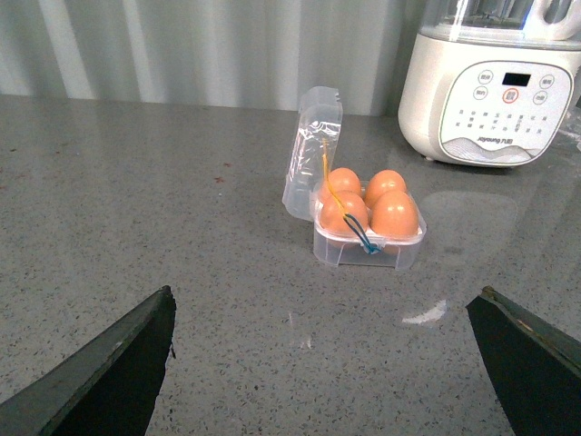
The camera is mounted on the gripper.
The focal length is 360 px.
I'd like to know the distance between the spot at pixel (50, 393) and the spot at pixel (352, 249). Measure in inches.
Looks like 10.6 inches.
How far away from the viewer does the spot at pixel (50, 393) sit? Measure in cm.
It's roughly 6.2 centimeters from the lens.
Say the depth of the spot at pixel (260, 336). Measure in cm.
25.6 centimeters, roughly.
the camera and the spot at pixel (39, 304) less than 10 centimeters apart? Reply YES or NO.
NO
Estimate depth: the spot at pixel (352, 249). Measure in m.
It's about 0.314 meters away.
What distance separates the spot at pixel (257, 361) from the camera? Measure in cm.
I'd estimate 23.9 centimeters.
